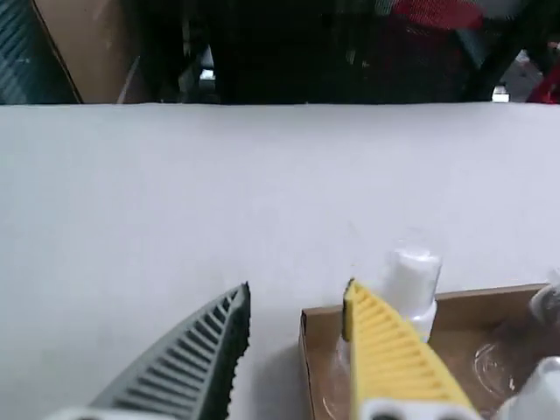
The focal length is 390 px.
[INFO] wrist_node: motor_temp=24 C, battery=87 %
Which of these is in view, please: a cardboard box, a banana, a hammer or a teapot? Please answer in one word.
Box
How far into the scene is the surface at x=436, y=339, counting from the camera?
264 millimeters
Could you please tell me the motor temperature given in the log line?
The motor temperature in the log line is 24 C.
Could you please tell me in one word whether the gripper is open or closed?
Open
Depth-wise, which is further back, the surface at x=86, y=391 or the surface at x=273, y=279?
The surface at x=273, y=279
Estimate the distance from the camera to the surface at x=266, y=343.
265 millimeters
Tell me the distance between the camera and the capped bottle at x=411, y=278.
149 millimeters
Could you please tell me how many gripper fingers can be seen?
There are two gripper fingers in view.
